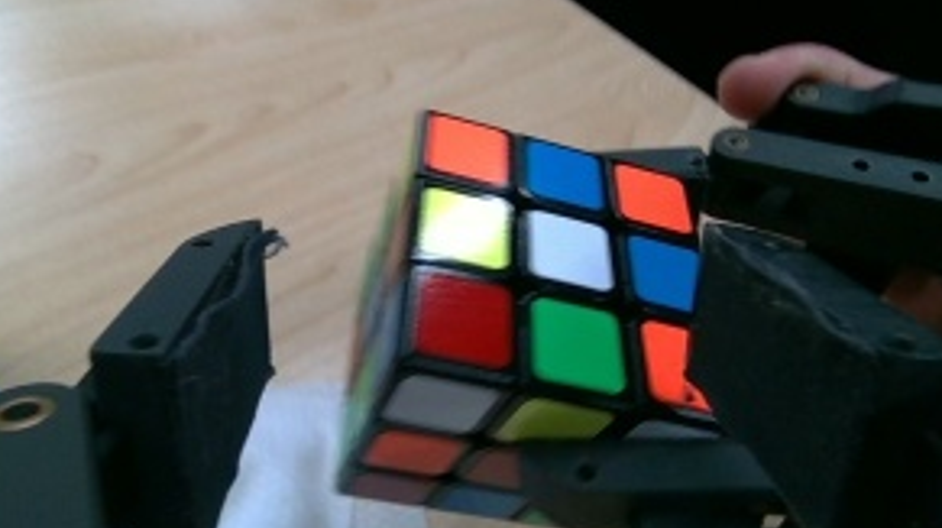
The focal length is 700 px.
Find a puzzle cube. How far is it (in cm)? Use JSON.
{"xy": [532, 276], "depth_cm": 11.2}
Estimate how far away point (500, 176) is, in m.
0.12
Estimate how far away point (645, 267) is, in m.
0.12
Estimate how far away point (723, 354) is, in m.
0.08
